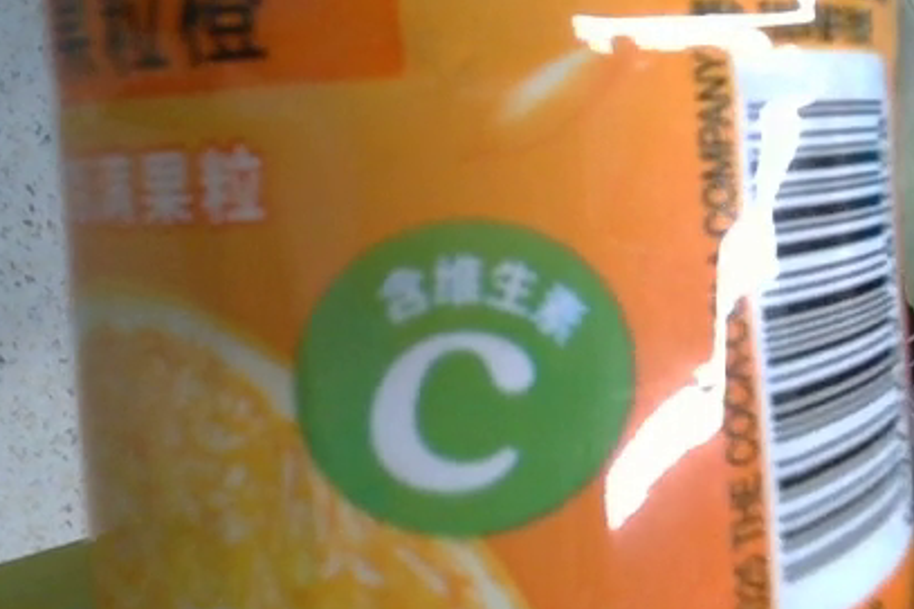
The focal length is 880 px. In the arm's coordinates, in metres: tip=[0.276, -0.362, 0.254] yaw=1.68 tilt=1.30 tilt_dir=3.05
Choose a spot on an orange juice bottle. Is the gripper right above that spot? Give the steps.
Orange juice bottle: at (474, 23)
Spot straight below the gripper: (539, 562)
Error right in the image ≈ -0.040 m
Error up in the image ≈ 0.004 m
Image right, in the arm's axes = (cos(yaw), sin(yaw)) = (cos(1.68), sin(1.68)) = (-0.109, 0.994)
Image up, in the arm's axes = (-sin(yaw), cos(yaw)) = (-0.994, -0.109)
Move = error right × image right + error up × image up = -0.040 × (-0.109, 0.994) + 0.004 × (-0.994, -0.109) = (0.000, -0.040) m
Goal = tip + move = (0.276, -0.362) + (0.000, -0.040) = (0.276, -0.402) m
Distance to move = √(0.000² + (-0.040)²) = 0.040 m
Lined up (within 0.02 m)? 0.040 ≥ 0.02, so no
